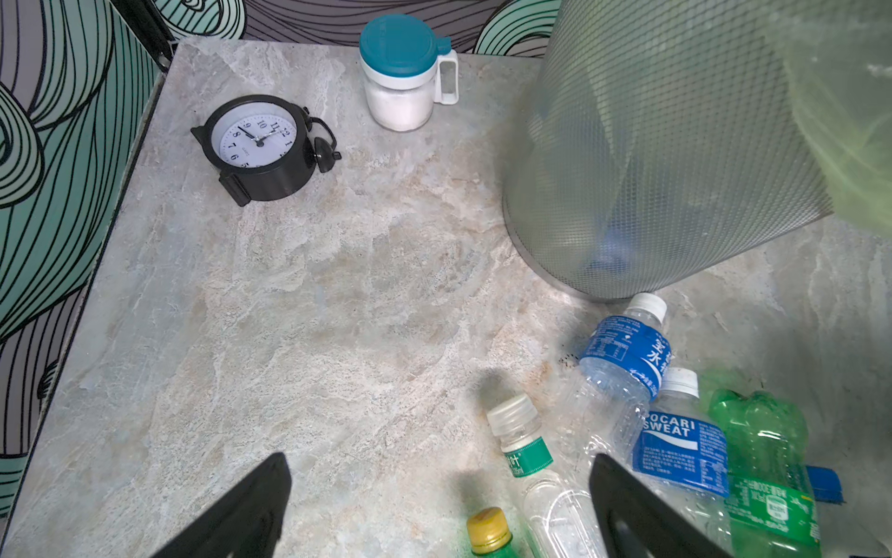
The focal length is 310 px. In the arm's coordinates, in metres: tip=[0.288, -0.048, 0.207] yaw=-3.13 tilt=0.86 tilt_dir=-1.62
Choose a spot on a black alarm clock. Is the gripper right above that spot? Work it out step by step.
Black alarm clock: pixel (255, 142)
Where the gripper would land: (421, 439)
Offset right in the picture ≈ -0.185 m
Offset up in the picture ≈ 0.279 m
Picture right, in the arm's axes = (cos(yaw), sin(yaw)) = (cos(-3.13), sin(-3.13)) = (-1.000, -0.012)
Picture up, in the arm's axes = (-sin(yaw), cos(yaw)) = (0.012, -1.000)
Move = offset right × picture right + offset up × picture up = -0.185 × (-1.000, -0.012) + 0.279 × (0.012, -1.000) = (0.188, -0.277) m
Goal = tip + move = (0.288, -0.048) + (0.188, -0.277) = (0.476, -0.325) m
Length of the move = √(0.188² + (-0.277)²) = 0.335 m
Lined up (within 0.02 m)? 0.335 ≥ 0.02, so no
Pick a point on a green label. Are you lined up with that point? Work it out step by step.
Green label: pixel (776, 508)
Where the gripper would land: (421, 439)
Offset right in the picture ≈ 0.262 m
Offset up in the picture ≈ -0.045 m
Picture right, in the arm's axes = (cos(yaw), sin(yaw)) = (cos(-3.13), sin(-3.13)) = (-1.000, -0.012)
Picture up, in the arm's axes = (-sin(yaw), cos(yaw)) = (0.012, -1.000)
Move = offset right × picture right + offset up × picture up = 0.262 × (-1.000, -0.012) + (-0.045) × (0.012, -1.000) = (-0.263, 0.042) m
Goal = tip + move = (0.288, -0.048) + (-0.263, 0.042) = (0.025, -0.006) m
Length of the move = √((-0.263)² + 0.042²) = 0.266 m
Lined up (within 0.02 m)? 0.266 ≥ 0.02, so no
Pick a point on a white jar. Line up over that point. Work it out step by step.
White jar: pixel (401, 47)
Where the gripper would land: (421, 439)
Offset right in the picture ≈ -0.028 m
Offset up in the picture ≈ 0.355 m
Picture right, in the arm's axes = (cos(yaw), sin(yaw)) = (cos(-3.13), sin(-3.13)) = (-1.000, -0.012)
Picture up, in the arm's axes = (-sin(yaw), cos(yaw)) = (0.012, -1.000)
Move = offset right × picture right + offset up × picture up = -0.028 × (-1.000, -0.012) + 0.355 × (0.012, -1.000) = (0.032, -0.355) m
Goal = tip + move = (0.288, -0.048) + (0.032, -0.355) = (0.320, -0.403) m
Length of the move = √(0.032² + (-0.355)²) = 0.356 m
Lined up already (within 0.02 m)? 0.356 ≥ 0.02, so no
